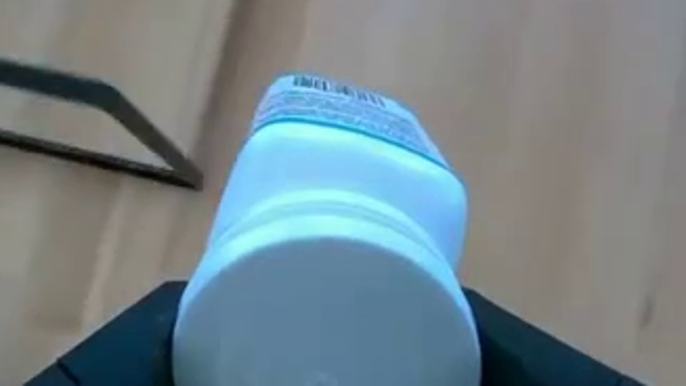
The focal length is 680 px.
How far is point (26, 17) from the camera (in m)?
0.433
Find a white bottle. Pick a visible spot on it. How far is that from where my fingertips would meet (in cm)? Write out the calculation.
Where the fingertips would meet: at (322, 320), depth: about 11.0 cm
White bottle: at (326, 332), depth: about 8.7 cm
Forward = object depth - fingertip depth = 8.7 - 11.0 = -2.3 cm
Right of the fingertips: about -0.2 cm
Down from the fingertips: about -0.2 cm
Distance = sqrt(forward^2 + right^2 + down^2) = sqrt((-2.3)^2 + (-0.2)^2 + (-0.2)^2) = 2.3 cm
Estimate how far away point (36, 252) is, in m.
0.449
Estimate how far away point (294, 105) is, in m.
0.124
